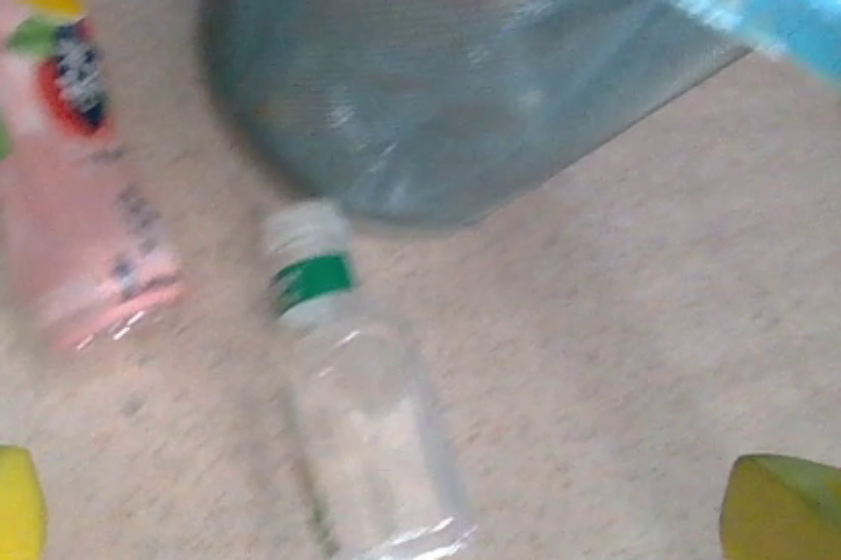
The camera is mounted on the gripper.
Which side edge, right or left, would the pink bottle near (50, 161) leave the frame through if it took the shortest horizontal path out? left
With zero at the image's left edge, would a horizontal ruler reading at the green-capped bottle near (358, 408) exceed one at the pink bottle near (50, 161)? yes
